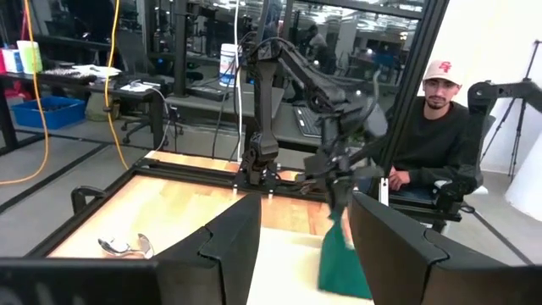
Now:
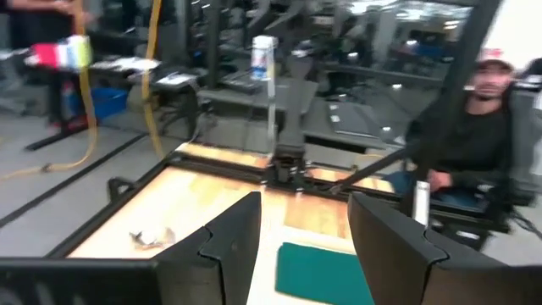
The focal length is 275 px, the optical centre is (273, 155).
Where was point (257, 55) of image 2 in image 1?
[225, 62]
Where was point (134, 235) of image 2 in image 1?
[106, 243]
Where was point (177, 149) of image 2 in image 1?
[145, 156]
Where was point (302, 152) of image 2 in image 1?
[275, 155]
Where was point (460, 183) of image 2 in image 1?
[418, 180]
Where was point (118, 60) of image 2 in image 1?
[74, 66]
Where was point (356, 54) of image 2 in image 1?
[318, 62]
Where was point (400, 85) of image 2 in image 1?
[361, 91]
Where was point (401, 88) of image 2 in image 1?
[362, 94]
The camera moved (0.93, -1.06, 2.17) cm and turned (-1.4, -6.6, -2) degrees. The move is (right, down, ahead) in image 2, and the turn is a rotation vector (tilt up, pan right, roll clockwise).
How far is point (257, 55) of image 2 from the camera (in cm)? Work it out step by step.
Same point in image 1: (225, 62)
Lens distortion: small
Without the rotation = (225, 62) rotated by (1.4, 6.6, 2) degrees = (260, 55)
Disparity in x = 260 - 257 = 3 px, too small to triangulate
Depth ~ 142.5 cm
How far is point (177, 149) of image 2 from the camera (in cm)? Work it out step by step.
Same point in image 1: (145, 156)
Lens distortion: small
Without the rotation = (145, 156) rotated by (1.4, 6.6, 2) degrees = (182, 146)
Disparity in x = 182 - 177 = 5 px, too small to triangulate
Depth ~ 94.4 cm
